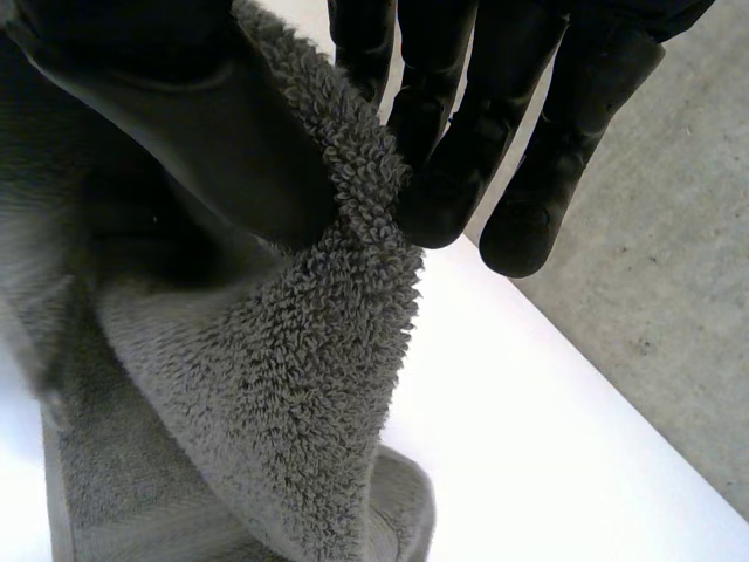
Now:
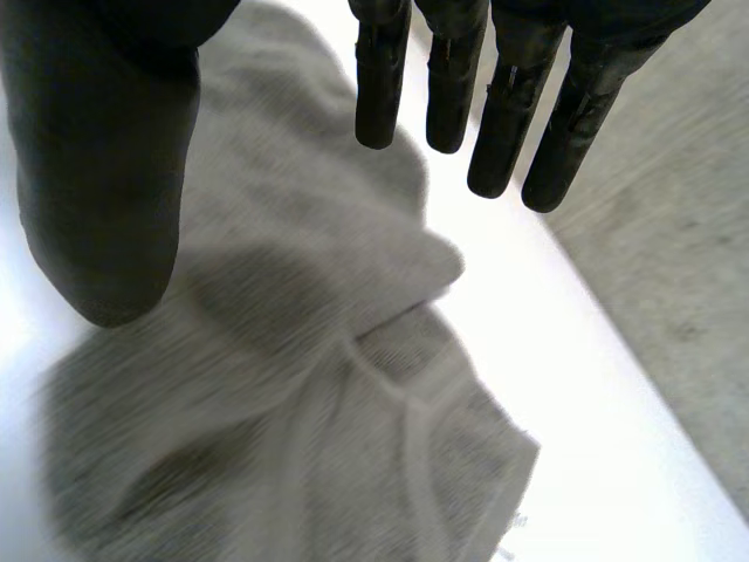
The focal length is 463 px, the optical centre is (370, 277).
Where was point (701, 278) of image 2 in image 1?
[644, 295]
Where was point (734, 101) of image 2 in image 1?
[630, 141]
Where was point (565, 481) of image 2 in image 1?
[552, 513]
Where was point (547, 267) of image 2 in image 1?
[507, 312]
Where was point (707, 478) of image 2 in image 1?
[695, 480]
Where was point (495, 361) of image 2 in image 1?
[467, 413]
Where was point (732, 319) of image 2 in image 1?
[678, 327]
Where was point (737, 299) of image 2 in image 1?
[678, 309]
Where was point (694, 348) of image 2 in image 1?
[654, 360]
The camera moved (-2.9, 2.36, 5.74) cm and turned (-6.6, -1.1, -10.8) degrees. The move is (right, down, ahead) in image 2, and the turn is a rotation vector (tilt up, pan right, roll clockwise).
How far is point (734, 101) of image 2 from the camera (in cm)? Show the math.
In image 1: (630, 141)
Lens distortion: small
With the camera's turn undone = (630, 141) rotated by (6.6, 1.1, 10.8) degrees = (678, 135)
Parallax in x = 678 − 734 = -56 px
Pixels from centre = 678 − 370 = 308 px
Depth = (focal length × move right − pixels from centre × move ahead) / parallax = (463 × (-2.9) − 308 × 5.74) / (-56) = (-1342.7 − 1767.92) / (-56) = -3110.62 / (-56) = 55.5 cm
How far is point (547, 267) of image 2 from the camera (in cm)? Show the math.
In image 1: (507, 312)
Lens distortion: small
With the camera's turn undone = (507, 312) rotated by (6.6, 1.1, 10.8) degrees = (512, 285)
Parallax in x = 512 − 547 = -35 px
Pixels from centre = 512 − 370 = 142 px
Depth = (focal length × move right − pixels from centre × move ahead) / parallax = (463 × (-2.9) − 142 × 5.74) / (-35) = (-1342.7 − 815.08) / (-35) = -2157.78 / (-35) = 61.7 cm
